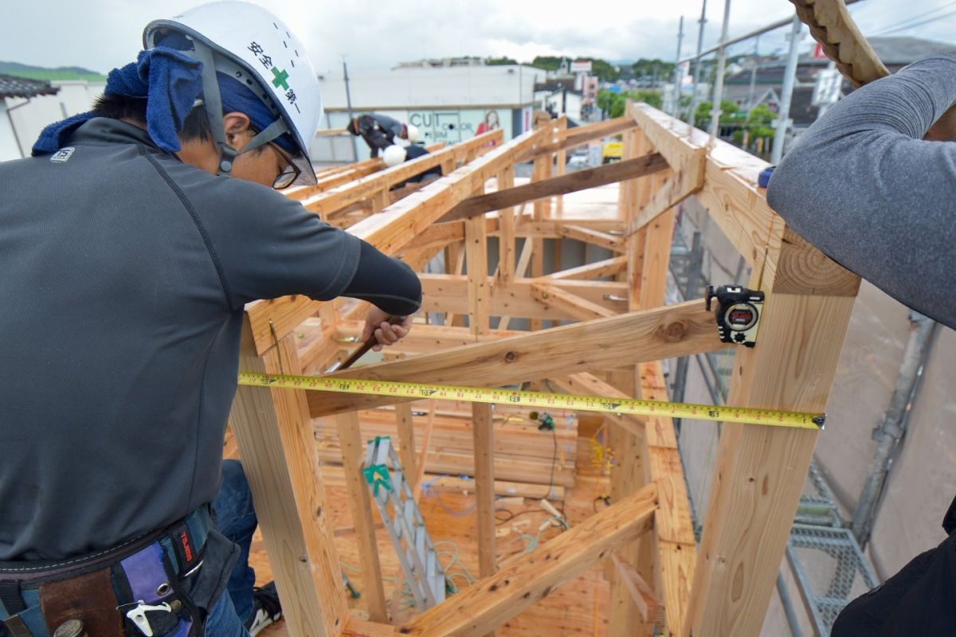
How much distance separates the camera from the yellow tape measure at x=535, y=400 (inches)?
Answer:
37.4 inches
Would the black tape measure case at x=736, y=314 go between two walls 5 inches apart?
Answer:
Yes
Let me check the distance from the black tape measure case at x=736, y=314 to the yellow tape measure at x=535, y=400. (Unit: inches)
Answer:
12.9 inches
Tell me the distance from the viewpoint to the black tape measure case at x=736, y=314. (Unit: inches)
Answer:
30.8 inches
